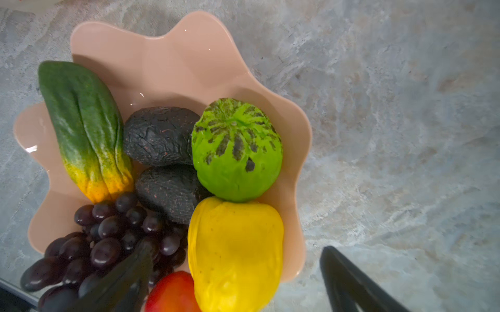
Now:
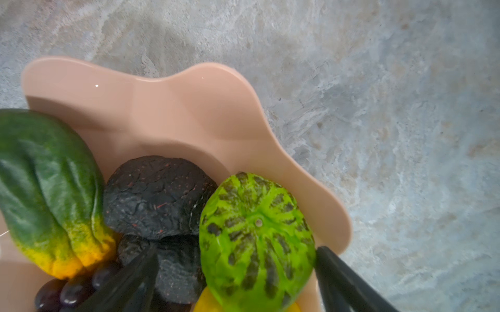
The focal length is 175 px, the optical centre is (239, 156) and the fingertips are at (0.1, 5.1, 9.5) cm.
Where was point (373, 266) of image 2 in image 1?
[361, 205]
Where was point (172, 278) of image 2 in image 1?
[175, 195]
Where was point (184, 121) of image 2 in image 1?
[183, 75]
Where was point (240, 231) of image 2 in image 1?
[218, 126]
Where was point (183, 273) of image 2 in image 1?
[184, 191]
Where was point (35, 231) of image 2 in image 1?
[76, 149]
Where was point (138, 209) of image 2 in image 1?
[148, 132]
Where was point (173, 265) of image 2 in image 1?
[176, 184]
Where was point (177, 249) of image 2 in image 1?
[180, 174]
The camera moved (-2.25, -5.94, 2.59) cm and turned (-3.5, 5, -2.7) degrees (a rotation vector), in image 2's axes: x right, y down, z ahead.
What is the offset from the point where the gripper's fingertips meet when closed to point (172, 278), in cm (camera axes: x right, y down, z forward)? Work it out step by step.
Match in image 1: (175, 195)
Lens distortion: small
With the camera's turn undone = (175, 195) rotated by (3.5, -5, 2.7) degrees = (156, 182)
Shift in y = 182 - 278 = -96 px
Pixels from centre = 182 - 156 = 26 px
Depth = (focal length · move down - pixels from centre · move ahead) / shift = (175 · (-5.94) - 26 · 2.59) / (-96) = (-1039.5 - 67.34) / (-96) = -1106.84 / (-96) = 11.5 cm
Right of the camera ≈ -4.4 cm
Down from the camera ≈ 7.4 cm
From the fingertips = (right, down, depth) - fingertips = (-4.4, 7.4, 11.5) - (0.1, 5.1, 9.5) = (-4.5, 2.3, 2.0) cm
If I closed now, would that point be between the fingertips? no
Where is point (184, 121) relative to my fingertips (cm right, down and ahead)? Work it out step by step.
Match in image 1: (183, 75)
Lens distortion: small, but non-square pixels can throw off triangulation
Estimated depth ≈ 12.7 cm
Right of the camera ≈ -4.0 cm
Down from the camera ≈ -2.3 cm
From the fingertips = (right, down, depth) - fingertips = (-4.0, -2.3, 12.7) - (0.1, 5.1, 9.5) = (-4.1, -7.4, 3.2) cm
If I closed now, would that point be between the fingertips? no
